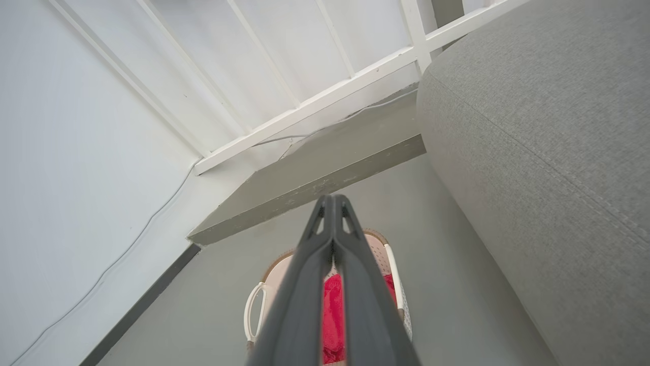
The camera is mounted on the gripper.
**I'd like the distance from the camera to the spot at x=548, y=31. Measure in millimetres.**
285 mm.

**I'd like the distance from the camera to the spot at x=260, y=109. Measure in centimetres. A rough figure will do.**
Close to 104 cm.

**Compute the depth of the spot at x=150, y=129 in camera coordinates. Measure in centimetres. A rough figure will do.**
Somewhere near 82 cm.

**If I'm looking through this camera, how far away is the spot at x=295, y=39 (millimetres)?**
Roughly 903 mm from the viewpoint.

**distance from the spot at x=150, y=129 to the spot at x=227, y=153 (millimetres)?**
256 mm or so.

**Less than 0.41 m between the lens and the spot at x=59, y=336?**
Nope.

